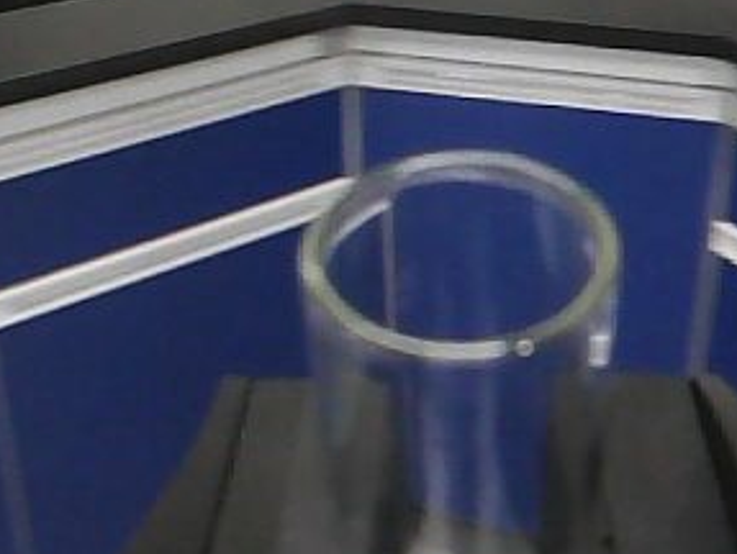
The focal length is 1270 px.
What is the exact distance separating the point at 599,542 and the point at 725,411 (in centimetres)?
1.9

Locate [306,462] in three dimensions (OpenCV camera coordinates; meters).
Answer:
(-0.005, 0.015, 0.103)

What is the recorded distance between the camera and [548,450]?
99mm

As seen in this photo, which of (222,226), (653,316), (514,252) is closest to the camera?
(514,252)

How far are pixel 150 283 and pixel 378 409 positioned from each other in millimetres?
1162

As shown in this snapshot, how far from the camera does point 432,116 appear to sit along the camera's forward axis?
1265 millimetres

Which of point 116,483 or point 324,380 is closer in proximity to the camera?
point 324,380

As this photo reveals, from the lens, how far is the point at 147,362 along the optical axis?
128.1 centimetres

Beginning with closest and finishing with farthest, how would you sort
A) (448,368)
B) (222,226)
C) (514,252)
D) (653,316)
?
(448,368)
(514,252)
(222,226)
(653,316)

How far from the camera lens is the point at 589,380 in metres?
0.100

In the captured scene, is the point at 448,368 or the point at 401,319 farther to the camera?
the point at 401,319

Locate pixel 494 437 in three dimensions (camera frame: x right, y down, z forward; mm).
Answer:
(10, 12, 98)

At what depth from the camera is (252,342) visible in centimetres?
135.2

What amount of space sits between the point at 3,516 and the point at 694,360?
71.0 centimetres

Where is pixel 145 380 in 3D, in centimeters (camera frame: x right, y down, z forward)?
(-21.7, 10.0, 128.9)

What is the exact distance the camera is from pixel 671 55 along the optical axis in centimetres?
116.5

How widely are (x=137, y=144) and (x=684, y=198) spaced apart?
1.764ft

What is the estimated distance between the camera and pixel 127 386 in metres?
1.279

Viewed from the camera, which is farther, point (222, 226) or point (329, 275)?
point (222, 226)

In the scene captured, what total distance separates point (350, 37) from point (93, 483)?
19.98 inches

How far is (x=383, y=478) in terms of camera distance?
0.322 ft

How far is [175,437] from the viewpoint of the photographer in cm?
134.6

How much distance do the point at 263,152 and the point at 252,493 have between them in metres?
1.160
